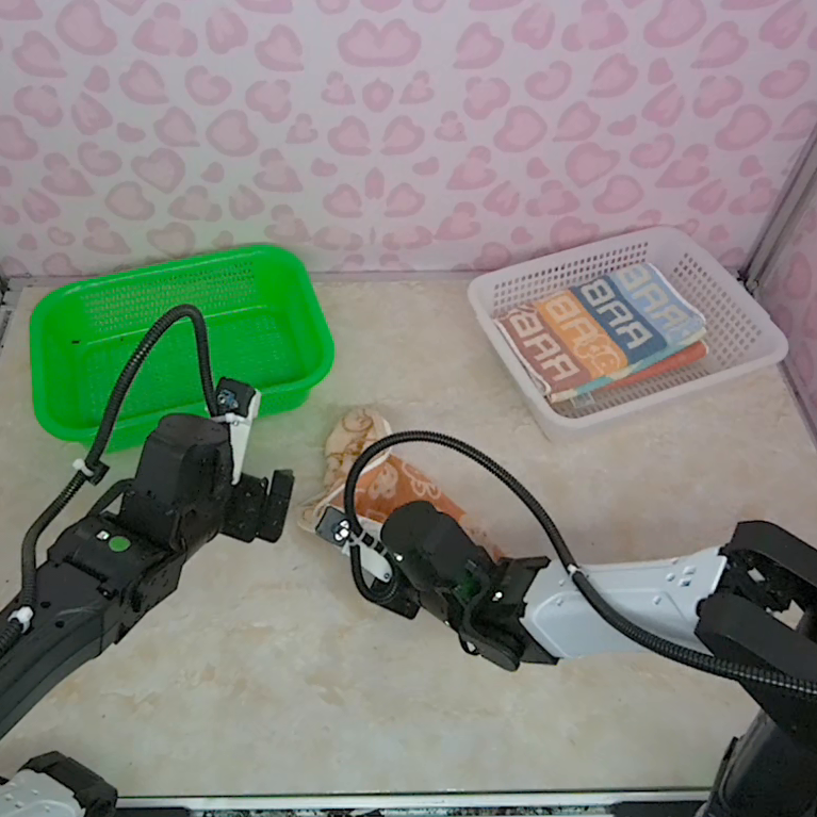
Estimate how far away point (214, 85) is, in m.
1.023
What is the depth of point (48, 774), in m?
0.655
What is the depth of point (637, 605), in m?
0.552
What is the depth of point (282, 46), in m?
0.988
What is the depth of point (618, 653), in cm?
58.0
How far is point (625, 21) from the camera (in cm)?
96.2
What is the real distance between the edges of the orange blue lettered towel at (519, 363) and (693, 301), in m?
0.274
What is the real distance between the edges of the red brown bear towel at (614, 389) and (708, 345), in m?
0.148
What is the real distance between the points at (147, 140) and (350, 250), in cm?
34.5
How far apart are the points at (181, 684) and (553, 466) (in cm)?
51.8
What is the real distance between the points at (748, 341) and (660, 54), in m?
0.388
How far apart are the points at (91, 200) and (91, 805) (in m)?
0.792
